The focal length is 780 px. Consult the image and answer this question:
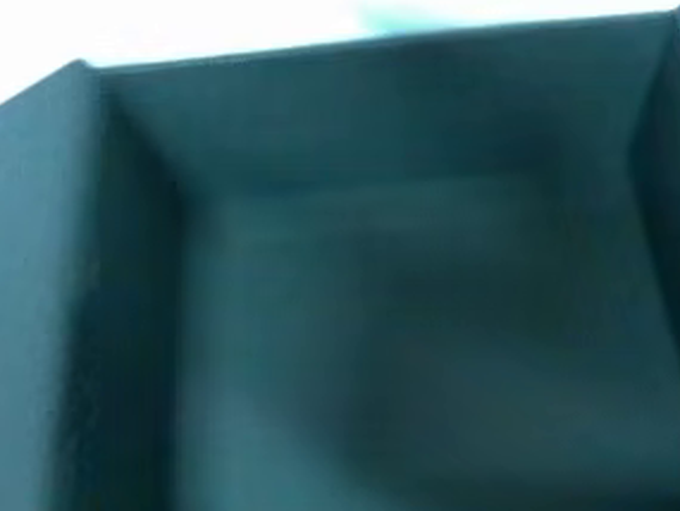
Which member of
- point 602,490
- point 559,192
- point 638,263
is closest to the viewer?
point 602,490

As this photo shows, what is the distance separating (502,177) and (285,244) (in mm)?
91

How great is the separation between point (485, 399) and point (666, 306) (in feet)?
0.251

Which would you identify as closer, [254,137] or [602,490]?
[602,490]

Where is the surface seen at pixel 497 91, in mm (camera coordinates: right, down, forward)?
(57, -59, 281)

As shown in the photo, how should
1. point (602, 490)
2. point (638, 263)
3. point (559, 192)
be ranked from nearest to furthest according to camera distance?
point (602, 490)
point (638, 263)
point (559, 192)

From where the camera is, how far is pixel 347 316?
11.40 inches

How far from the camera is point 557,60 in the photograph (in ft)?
0.883

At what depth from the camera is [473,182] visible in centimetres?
31.2

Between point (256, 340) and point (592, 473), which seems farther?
point (256, 340)

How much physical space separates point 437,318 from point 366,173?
68mm

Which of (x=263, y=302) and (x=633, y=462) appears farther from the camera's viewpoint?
(x=263, y=302)

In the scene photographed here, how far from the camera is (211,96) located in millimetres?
289

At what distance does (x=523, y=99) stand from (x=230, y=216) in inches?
4.86

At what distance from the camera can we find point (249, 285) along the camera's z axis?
301 mm

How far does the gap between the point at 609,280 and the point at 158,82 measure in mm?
179

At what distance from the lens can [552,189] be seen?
0.307 metres

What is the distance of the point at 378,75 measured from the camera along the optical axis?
0.277 m

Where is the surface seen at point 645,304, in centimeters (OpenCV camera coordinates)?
(11.3, 1.8, 27.7)

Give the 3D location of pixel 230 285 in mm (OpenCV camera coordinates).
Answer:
(-41, 12, 302)

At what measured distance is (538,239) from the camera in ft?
0.971

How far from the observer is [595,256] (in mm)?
289
